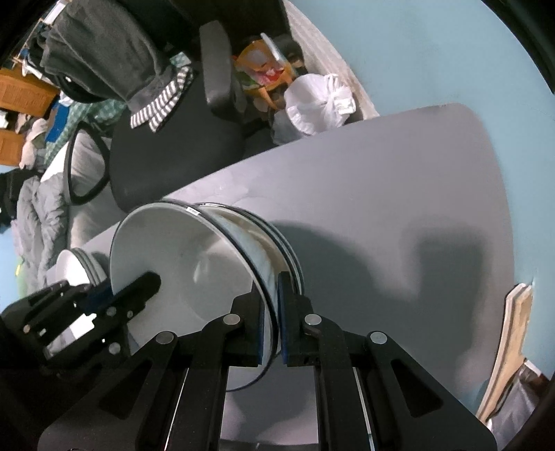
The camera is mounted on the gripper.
1. distance camera pixel (310, 336)
Approx. 0.073 m.
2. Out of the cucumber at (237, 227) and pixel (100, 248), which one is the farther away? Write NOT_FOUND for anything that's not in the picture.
NOT_FOUND
3. Any bowl in view? Answer yes or no.
Yes.
